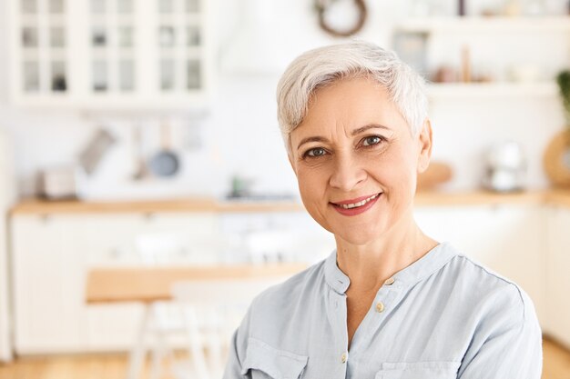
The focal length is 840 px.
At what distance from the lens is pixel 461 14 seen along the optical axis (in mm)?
5512

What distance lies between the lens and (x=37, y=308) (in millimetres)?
4934

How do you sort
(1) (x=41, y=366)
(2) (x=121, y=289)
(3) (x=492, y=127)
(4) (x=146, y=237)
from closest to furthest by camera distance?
(2) (x=121, y=289), (4) (x=146, y=237), (1) (x=41, y=366), (3) (x=492, y=127)

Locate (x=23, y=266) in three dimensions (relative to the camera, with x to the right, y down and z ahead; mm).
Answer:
(-1523, 450, 4891)

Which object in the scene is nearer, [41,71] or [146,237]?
[146,237]

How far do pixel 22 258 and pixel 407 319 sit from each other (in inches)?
154

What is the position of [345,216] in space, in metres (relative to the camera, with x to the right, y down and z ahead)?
(0.10, 0.05, 1.40)

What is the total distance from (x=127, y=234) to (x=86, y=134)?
0.90 metres

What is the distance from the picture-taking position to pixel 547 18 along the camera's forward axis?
5.55 metres

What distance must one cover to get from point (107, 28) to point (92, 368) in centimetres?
204

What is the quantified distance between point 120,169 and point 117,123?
304 mm

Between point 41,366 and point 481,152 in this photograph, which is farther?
point 481,152

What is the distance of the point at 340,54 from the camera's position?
4.39 ft

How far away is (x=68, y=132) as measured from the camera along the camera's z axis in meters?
5.46

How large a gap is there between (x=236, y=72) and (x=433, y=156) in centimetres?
145

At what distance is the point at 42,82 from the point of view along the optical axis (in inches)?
201

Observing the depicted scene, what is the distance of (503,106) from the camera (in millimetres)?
5684

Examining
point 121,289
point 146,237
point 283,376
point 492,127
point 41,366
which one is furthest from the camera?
point 492,127

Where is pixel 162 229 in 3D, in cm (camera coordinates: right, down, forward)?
(-72, 24, 496)

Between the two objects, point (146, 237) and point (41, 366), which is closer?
point (146, 237)

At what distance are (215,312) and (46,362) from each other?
58.1 inches

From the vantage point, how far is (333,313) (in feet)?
4.87

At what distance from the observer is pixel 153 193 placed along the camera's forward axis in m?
5.52
